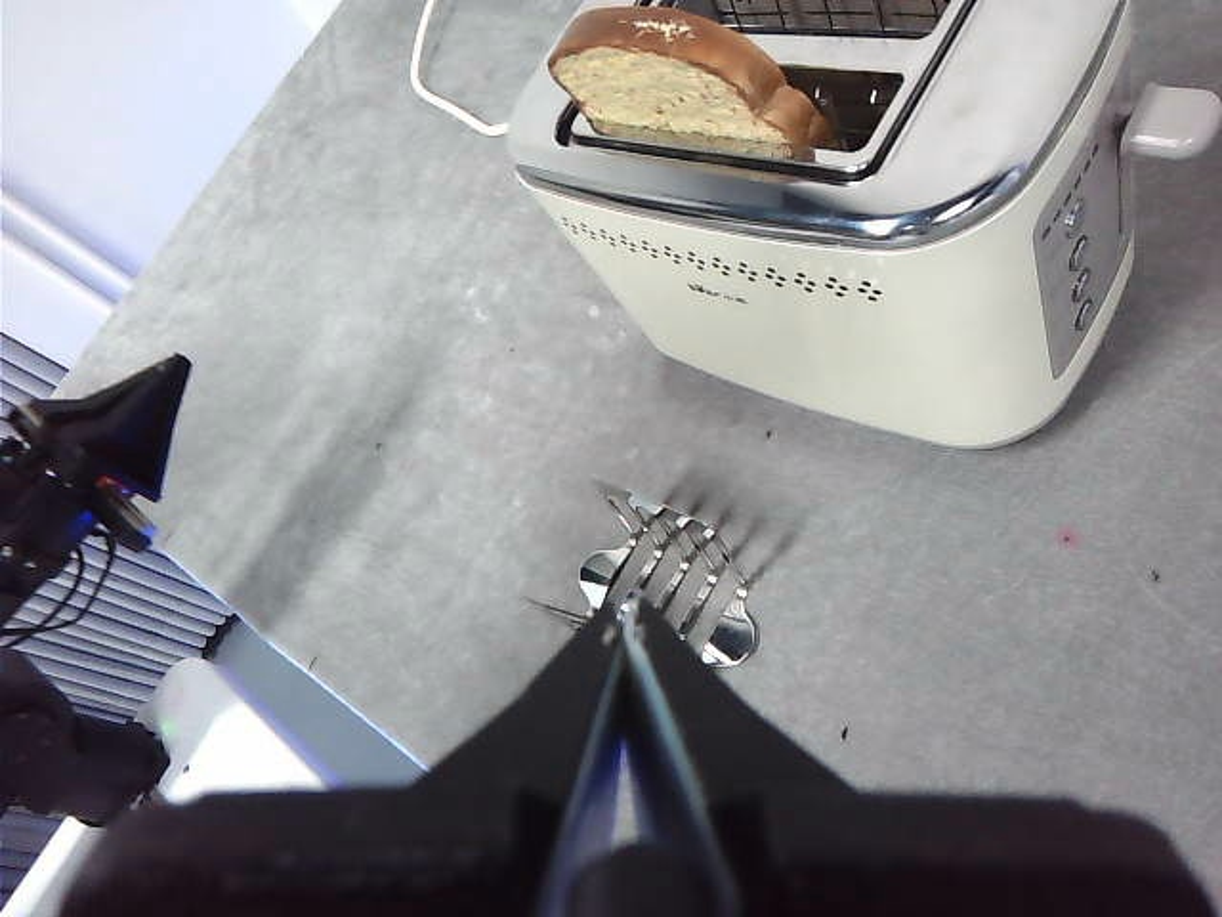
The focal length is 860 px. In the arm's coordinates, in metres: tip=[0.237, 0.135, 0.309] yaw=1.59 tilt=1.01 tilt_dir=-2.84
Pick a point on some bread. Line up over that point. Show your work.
Bread: pixel (659, 75)
Spot straight below the gripper: (919, 901)
Offset right in the image ≈ -0.019 m
Offset up in the image ≈ 0.249 m
Image right, in the arm's axes = (cos(yaw), sin(yaw)) = (cos(1.59), sin(1.59)) = (-0.019, 1.000)
Image up, in the arm's axes = (-sin(yaw), cos(yaw)) = (-1.000, -0.019)
Move = offset right · image right + offset up · image up = -0.019 · (-0.019, 1.000) + 0.249 · (-1.000, -0.019) = (-0.249, -0.024) m
New position = tip + move = (0.237, 0.135) + (-0.249, -0.024) = (-0.012, 0.111) m
Distance to move = √((-0.249)² + (-0.024)²) = 0.250 m
Lined up already (within 0.02 m)? 0.250 ≥ 0.02, so no
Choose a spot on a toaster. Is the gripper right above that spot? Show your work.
Toaster: pixel (919, 277)
Spot straight below the gripper: (919, 901)
Offset right in the image ≈ 0.052 m
Offset up in the image ≈ 0.175 m
Image right, in the arm's axes = (cos(yaw), sin(yaw)) = (cos(1.59), sin(1.59)) = (-0.019, 1.000)
Image up, in the arm's axes = (-sin(yaw), cos(yaw)) = (-1.000, -0.019)
Move = offset right · image right + offset up · image up = 0.052 · (-0.019, 1.000) + 0.175 · (-1.000, -0.019) = (-0.176, 0.049) m
New position = tip + move = (0.237, 0.135) + (-0.176, 0.049) = (0.061, 0.184) m
Distance to move = √((-0.176)² + 0.049²) = 0.183 m
Lined up (within 0.02 m)? 0.183 ≥ 0.02, so no
